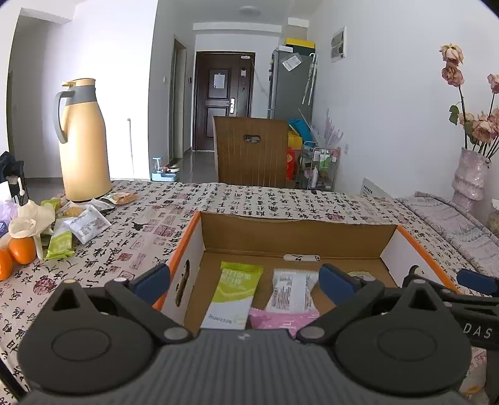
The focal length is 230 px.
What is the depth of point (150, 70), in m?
2.157
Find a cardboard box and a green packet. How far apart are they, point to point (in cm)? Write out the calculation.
Cardboard box: pixel (299, 231), depth ≈ 33.1 cm
Green packet: pixel (234, 295), depth ≈ 24.5 cm
Difference across the image ≈ 11.1 cm
Depth difference = 33.1 - 24.5 = 8.6 cm
Total distance = √(difference across the image² + depth difference²) = √(11.1² + 8.6²) = 14.0 cm
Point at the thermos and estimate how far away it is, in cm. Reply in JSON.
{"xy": [81, 140], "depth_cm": 43.3}
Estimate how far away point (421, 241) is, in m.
0.409
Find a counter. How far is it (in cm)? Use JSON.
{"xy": [150, 231], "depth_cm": 39.4}
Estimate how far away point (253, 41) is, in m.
3.668
